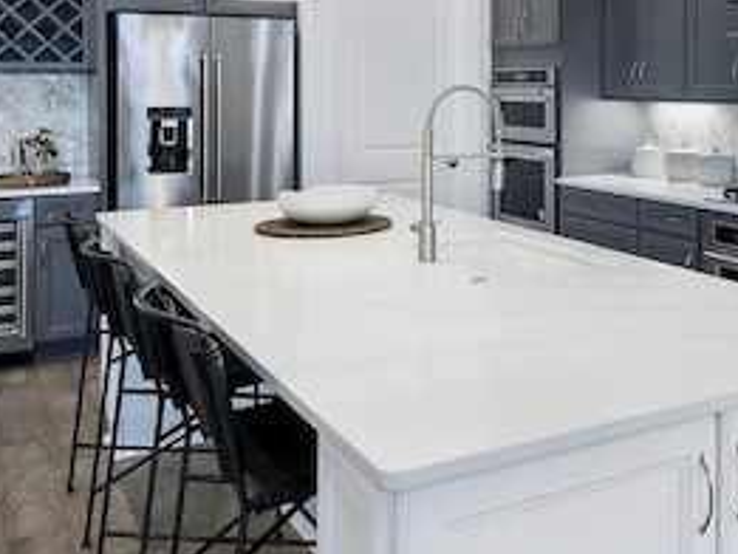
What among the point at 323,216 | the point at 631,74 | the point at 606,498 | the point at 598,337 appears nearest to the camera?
the point at 606,498

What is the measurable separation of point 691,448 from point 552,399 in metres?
0.25

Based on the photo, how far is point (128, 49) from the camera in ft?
18.2

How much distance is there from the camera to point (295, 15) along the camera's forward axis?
586cm

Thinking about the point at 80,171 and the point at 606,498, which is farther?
the point at 80,171

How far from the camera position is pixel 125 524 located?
3.62 meters

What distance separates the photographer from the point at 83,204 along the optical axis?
18.6 feet

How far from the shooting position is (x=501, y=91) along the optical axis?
6125 mm

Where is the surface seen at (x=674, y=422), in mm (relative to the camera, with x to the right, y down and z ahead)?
(495, 238, 1635)

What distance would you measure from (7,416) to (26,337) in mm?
858

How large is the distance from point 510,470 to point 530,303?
0.94 metres

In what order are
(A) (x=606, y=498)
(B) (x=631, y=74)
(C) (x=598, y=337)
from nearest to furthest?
(A) (x=606, y=498), (C) (x=598, y=337), (B) (x=631, y=74)

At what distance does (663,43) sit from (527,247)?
2283 mm

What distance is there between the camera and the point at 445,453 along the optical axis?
147 cm

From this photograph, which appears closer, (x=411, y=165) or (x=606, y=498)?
(x=606, y=498)

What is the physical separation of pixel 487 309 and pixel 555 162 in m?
3.34

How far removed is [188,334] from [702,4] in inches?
143

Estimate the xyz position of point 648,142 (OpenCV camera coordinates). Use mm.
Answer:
(1634, -785, 5841)

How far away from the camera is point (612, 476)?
1628 mm

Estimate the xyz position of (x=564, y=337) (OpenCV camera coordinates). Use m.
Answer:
(0.40, 0.13, 2.11)

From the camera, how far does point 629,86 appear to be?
537 centimetres

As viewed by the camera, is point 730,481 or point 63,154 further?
point 63,154

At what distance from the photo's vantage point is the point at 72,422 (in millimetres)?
4762
